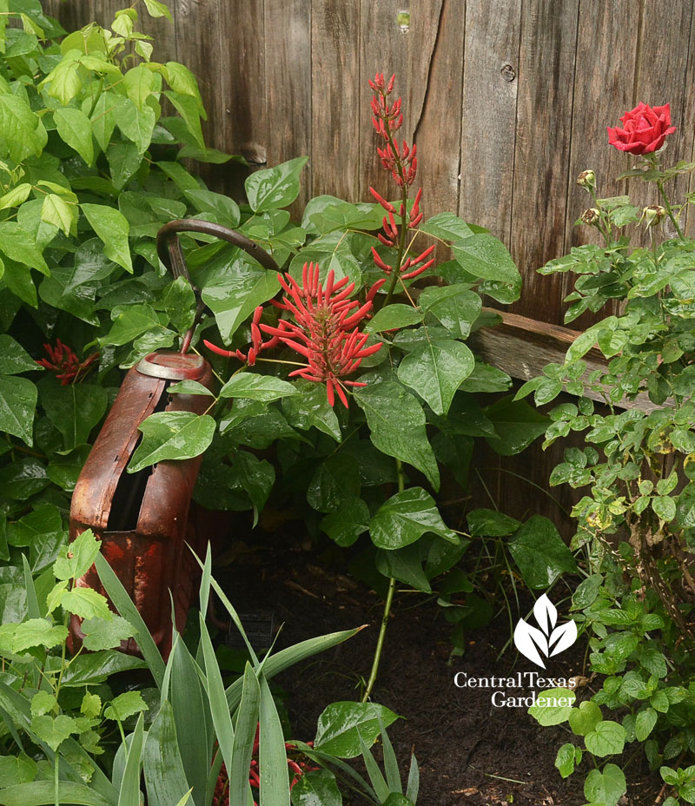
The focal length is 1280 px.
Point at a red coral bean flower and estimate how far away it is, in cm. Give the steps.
Position in the image: (324, 327)
Edges: (305, 263), (347, 406)
Apparent size = sqrt((347 - 305)**2 + (406 - 263)**2) = 149 px
True size ~ 13.9 cm
Distance from the camera = focal length * true size / apparent size = 1280 * 13.9 / 149 = 119.4 cm
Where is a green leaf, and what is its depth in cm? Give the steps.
Position in the image: (399, 426)
Edges: (370, 386), (439, 485)
Apparent size = sqrt((439 - 370)**2 + (485 - 386)**2) = 121 px
True size ~ 12.2 cm
Distance from the camera = focal length * true size / apparent size = 1280 * 12.2 / 121 = 129.1 cm
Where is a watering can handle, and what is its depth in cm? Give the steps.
Position in the image: (178, 260)
Edges: (164, 265), (256, 244)
Apparent size = sqrt((256 - 164)**2 + (265 - 244)**2) = 94 px
True size ~ 10.1 cm
Distance from the camera = focal length * true size / apparent size = 1280 * 10.1 / 94 = 137.5 cm
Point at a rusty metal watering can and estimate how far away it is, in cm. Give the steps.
Position in the image: (156, 490)
Edges: (125, 650), (188, 219)
Apparent size = sqrt((188 - 125)**2 + (650 - 219)**2) = 436 px
True size ~ 42.7 cm
Distance from the camera = focal length * true size / apparent size = 1280 * 42.7 / 436 = 125.4 cm
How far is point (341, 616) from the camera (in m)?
1.569
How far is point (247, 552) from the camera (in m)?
1.704
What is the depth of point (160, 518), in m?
1.224
